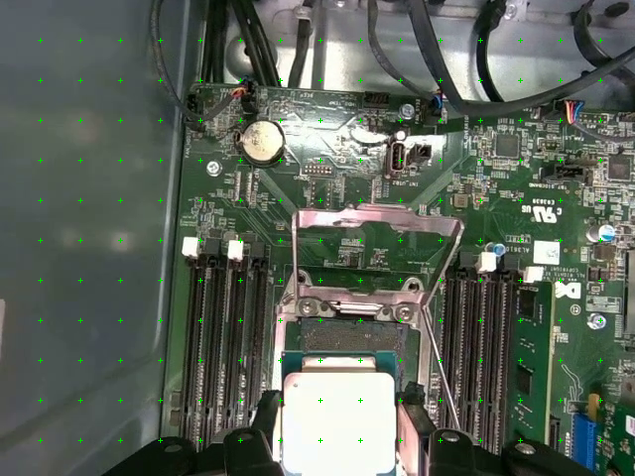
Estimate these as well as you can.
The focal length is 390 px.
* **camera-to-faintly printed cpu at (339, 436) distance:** 6 inches
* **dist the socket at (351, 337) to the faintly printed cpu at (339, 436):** 2 inches
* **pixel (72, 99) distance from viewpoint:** 4 inches
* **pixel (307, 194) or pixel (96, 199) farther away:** pixel (307, 194)
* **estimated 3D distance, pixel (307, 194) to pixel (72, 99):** 4 inches
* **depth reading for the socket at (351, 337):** 7 inches
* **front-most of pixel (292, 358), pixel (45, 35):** pixel (45, 35)
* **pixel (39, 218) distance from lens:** 4 inches
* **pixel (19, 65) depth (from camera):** 3 inches
